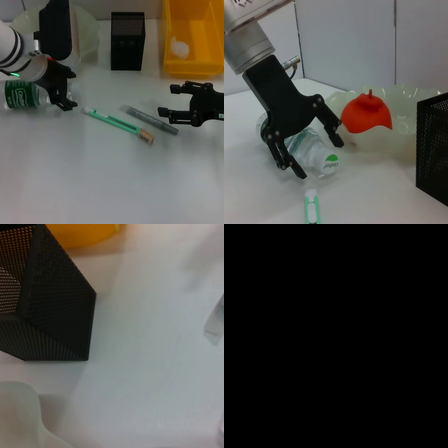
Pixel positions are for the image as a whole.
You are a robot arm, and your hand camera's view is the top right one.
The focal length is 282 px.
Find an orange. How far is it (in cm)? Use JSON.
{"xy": [366, 115], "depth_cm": 44.3}
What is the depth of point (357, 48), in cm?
64.8
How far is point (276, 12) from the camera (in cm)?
81.2
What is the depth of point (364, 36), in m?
0.619
